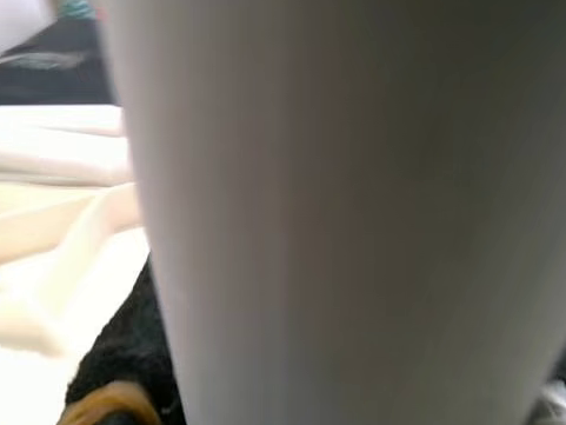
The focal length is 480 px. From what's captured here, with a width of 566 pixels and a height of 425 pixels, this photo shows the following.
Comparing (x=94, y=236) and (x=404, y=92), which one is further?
(x=94, y=236)

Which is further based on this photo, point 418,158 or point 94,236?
point 94,236

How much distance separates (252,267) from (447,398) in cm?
3.1

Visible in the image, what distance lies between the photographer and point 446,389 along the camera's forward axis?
0.199 feet

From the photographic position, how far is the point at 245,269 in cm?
5.4

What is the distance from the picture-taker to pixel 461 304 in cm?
5.4

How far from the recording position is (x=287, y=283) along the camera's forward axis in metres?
0.054

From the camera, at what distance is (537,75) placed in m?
0.043

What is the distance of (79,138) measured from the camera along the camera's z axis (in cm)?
31.5

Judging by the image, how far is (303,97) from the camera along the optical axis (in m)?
0.044

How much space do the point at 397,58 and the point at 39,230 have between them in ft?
0.899

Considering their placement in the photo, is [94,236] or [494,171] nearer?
[494,171]

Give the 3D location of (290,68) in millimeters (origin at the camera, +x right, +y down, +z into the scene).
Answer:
(1, -13, 43)

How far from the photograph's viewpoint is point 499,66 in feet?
0.139

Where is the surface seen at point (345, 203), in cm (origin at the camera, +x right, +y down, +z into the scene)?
(0.6, -0.1, 4.8)

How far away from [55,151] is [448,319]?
11.59 inches

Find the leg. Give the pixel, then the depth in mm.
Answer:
(359, 203), 48 mm

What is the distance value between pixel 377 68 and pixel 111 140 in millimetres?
295
